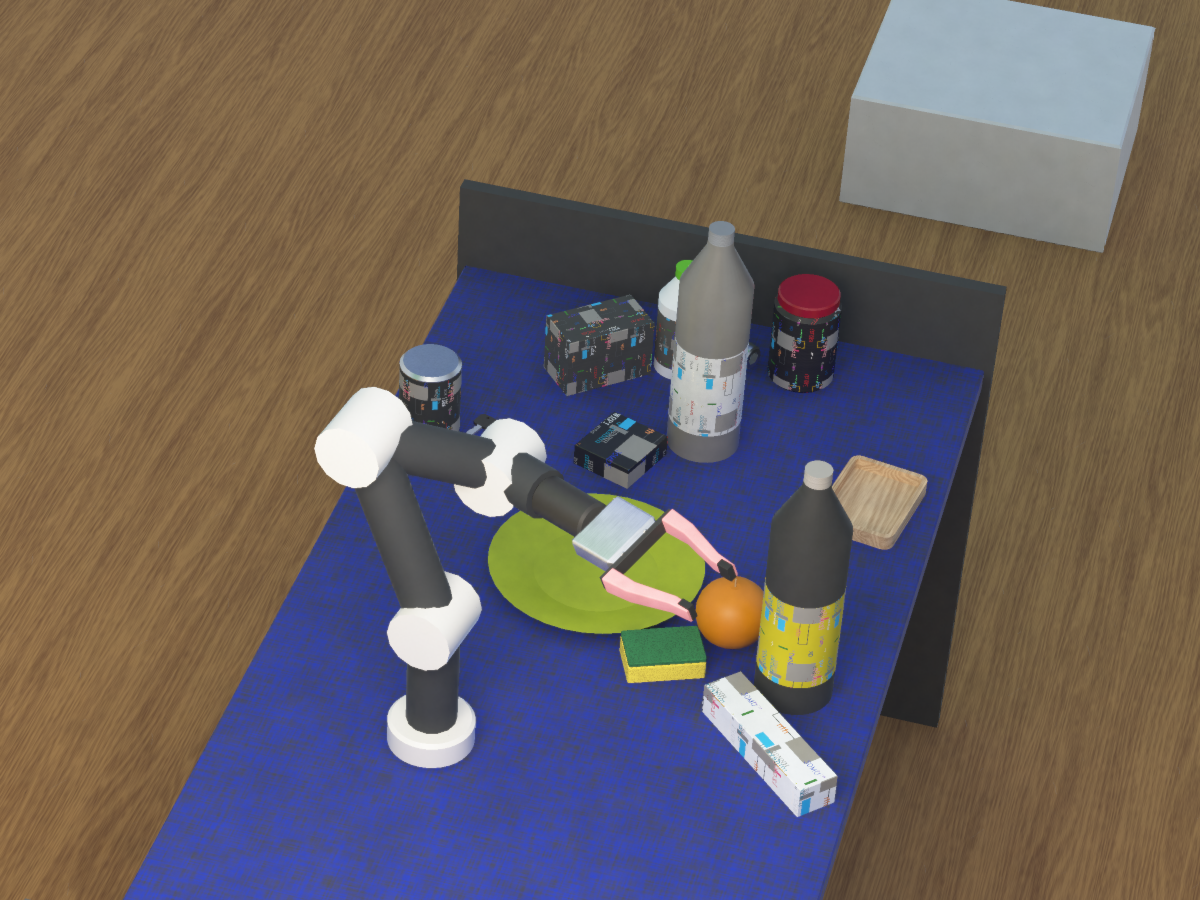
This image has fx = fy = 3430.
How far into the scene is the box at [620, 450], counting from the camera?
13.4 feet.
Less than 6 feet from the camera: is that where the bottle at [804, 596] is? Reply YES or NO.
NO.
The box at [620, 450] and the bottle at [804, 596]: distance?
1.6 feet.
Pixel [1127, 895] farther than pixel [237, 847] by?
2.8 feet.
